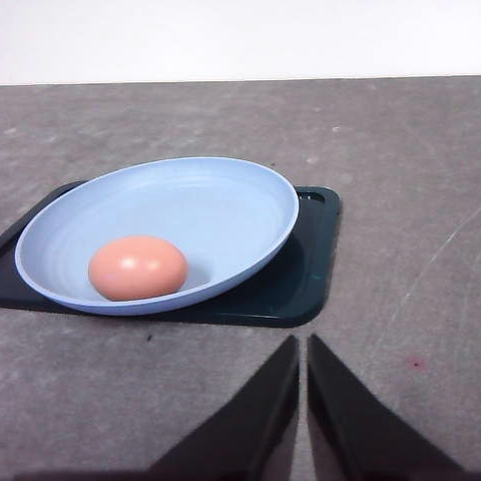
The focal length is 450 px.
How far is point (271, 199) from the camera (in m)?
0.370
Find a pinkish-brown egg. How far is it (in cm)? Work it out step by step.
Location: (135, 266)
Opposite edges: (88, 273), (185, 261)
Size in the image = sqrt((185 - 88)**2 + (273 - 261)**2) = 98 px
Actual size ~ 5.8 cm
Depth = focal length * actual size / size in the image = 450 * 5.8 / 98 = 26.6 cm
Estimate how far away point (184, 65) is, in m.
0.721
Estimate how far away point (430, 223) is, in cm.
36.2
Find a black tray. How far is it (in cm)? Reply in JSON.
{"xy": [285, 295], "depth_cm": 29.8}
